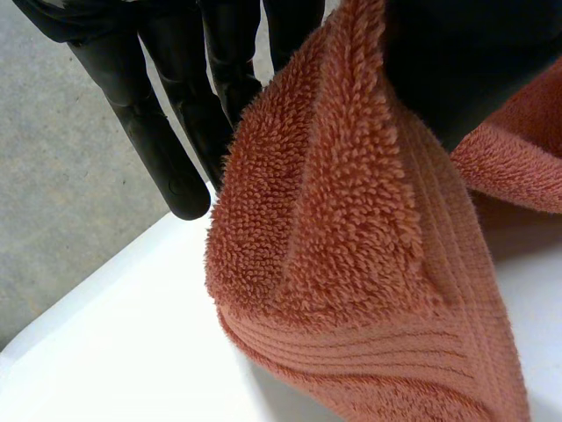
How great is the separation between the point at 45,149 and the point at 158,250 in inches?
11.47

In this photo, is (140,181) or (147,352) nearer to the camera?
(147,352)

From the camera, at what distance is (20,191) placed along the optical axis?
595 millimetres

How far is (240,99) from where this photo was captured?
5.58 inches

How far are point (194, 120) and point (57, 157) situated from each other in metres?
0.61

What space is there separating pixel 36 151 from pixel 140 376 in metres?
0.51

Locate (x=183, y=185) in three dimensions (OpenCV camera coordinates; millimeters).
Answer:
(-37, -11, 128)

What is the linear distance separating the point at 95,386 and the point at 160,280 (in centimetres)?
13.9

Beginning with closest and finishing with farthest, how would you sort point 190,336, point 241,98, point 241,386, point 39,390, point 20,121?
point 241,98 < point 241,386 < point 190,336 < point 39,390 < point 20,121

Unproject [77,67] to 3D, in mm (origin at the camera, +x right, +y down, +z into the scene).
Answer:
(-359, -258, 601)

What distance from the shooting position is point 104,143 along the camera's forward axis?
25.15 inches

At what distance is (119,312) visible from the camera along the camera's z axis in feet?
1.36

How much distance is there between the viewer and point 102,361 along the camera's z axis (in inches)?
13.33

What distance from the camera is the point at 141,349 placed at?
312 mm

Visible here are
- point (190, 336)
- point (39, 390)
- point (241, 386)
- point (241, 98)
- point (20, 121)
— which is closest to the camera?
point (241, 98)

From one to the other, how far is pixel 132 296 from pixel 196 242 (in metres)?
0.10

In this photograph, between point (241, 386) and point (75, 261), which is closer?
point (241, 386)

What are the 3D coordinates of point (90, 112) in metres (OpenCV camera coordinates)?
(-0.348, -0.183, 0.621)

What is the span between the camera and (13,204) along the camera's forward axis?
59.4cm

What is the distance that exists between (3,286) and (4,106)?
31.1cm

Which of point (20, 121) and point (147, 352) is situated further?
point (20, 121)

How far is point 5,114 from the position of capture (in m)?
0.57

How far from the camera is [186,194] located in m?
0.13
